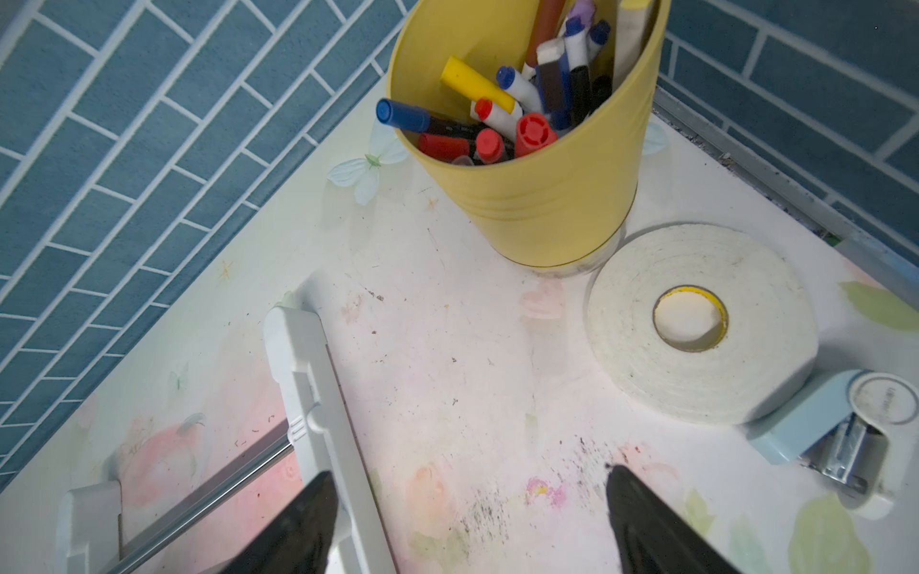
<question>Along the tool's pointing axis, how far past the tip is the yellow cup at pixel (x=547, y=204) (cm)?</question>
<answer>Around 8.2 cm.</answer>
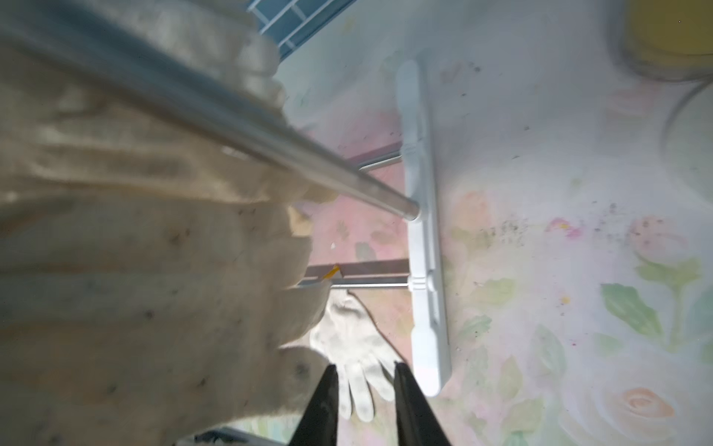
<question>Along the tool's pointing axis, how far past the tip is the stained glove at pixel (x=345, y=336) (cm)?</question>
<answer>Around 21.1 cm.</answer>
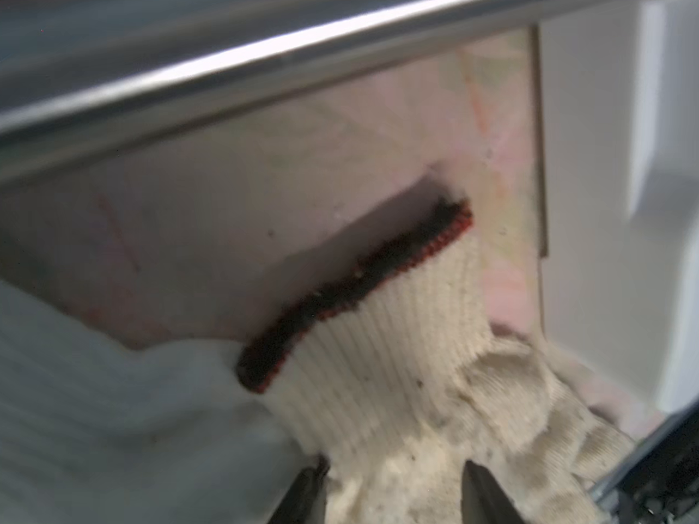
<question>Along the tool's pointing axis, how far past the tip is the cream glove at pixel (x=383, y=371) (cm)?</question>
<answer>Around 1.3 cm.</answer>
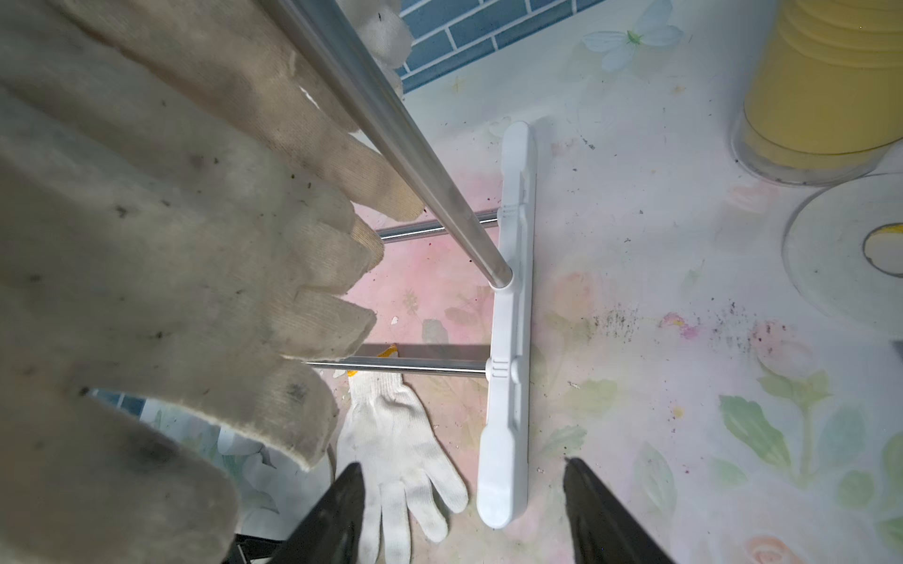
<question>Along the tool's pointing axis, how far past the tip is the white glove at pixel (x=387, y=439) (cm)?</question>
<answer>Around 18.1 cm.</answer>
